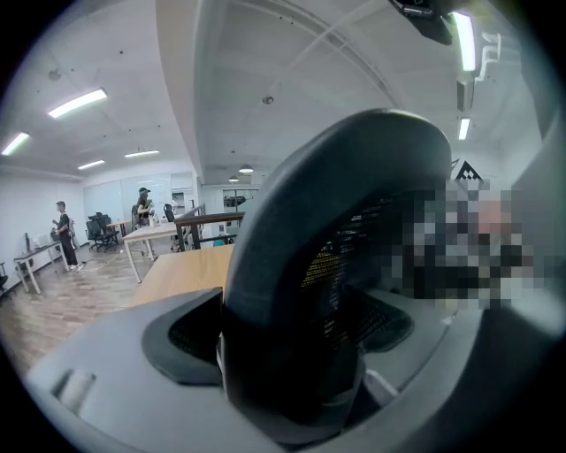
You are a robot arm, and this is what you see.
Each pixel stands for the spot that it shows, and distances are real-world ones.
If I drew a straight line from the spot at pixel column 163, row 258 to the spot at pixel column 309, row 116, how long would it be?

Straight line: 173.5 in.

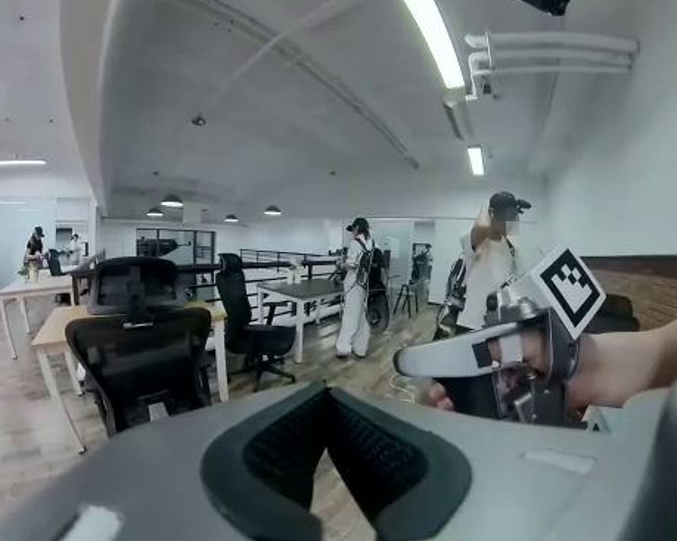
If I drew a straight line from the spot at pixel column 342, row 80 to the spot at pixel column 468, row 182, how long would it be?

Straight line: 146.2 in.

